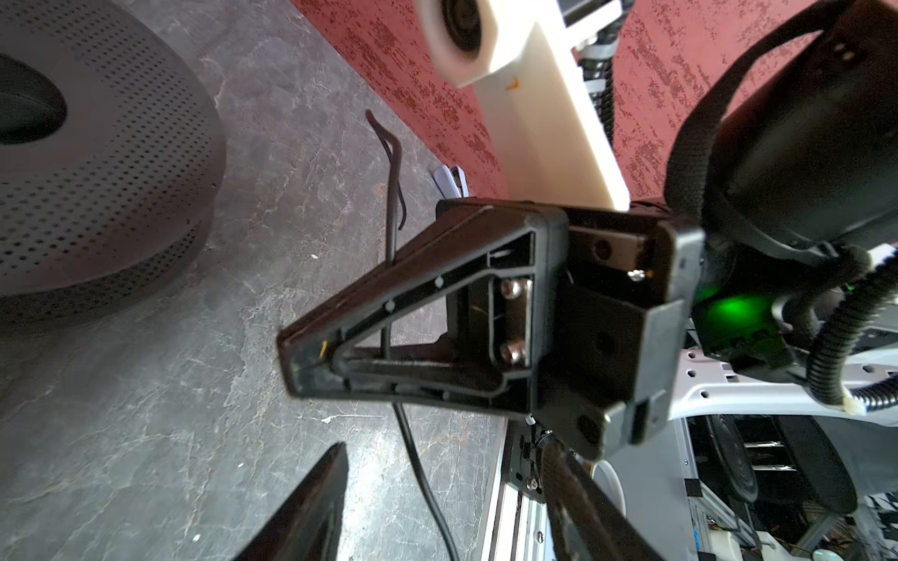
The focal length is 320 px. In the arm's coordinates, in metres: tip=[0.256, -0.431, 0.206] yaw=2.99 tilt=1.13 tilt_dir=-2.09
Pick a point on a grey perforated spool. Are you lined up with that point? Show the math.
Grey perforated spool: at (107, 190)
Going straight down, the gripper lands at: (275, 475)
Offset right in the image ≈ -0.134 m
Offset up in the image ≈ 0.124 m
Image right, in the arm's axes = (cos(yaw), sin(yaw)) = (cos(2.99), sin(2.99)) = (-0.989, 0.151)
Image up, in the arm's axes = (-sin(yaw), cos(yaw)) = (-0.151, -0.989)
Move = offset right × image right + offset up × image up = -0.134 × (-0.989, 0.151) + 0.124 × (-0.151, -0.989) = (0.114, -0.143) m
Goal = tip + move = (0.256, -0.431) + (0.114, -0.143) = (0.370, -0.574) m
Distance to move = √(0.114² + (-0.143)²) = 0.183 m
Lined up (within 0.02 m)? 0.183 ≥ 0.02, so no
